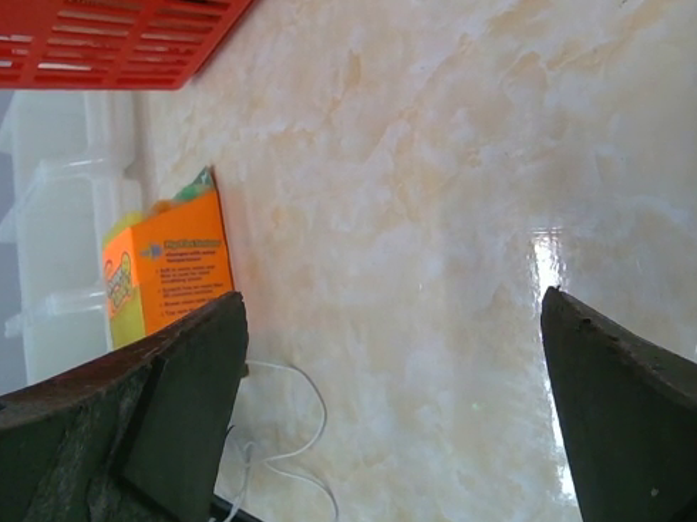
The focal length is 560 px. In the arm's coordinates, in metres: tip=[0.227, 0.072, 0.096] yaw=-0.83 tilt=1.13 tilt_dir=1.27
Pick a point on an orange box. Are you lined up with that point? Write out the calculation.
Orange box: at (168, 263)
Spot straight below the gripper: (568, 284)
Offset right in the image ≈ -0.272 m
Offset up in the image ≈ -0.001 m
Image right, in the arm's axes = (cos(yaw), sin(yaw)) = (cos(-0.83), sin(-0.83)) = (0.675, -0.738)
Image up, in the arm's axes = (-sin(yaw), cos(yaw)) = (0.738, 0.675)
Move = offset right * image right + offset up * image up = -0.272 * (0.675, -0.738) + (-0.001) * (0.738, 0.675) = (-0.184, 0.200) m
Goal = tip + move = (0.227, 0.072) + (-0.184, 0.200) = (0.043, 0.272) m
Length of the move = sqrt((-0.184)^2 + 0.200^2) = 0.272 m
Lined up (within 0.02 m)? 0.272 >= 0.02, so no
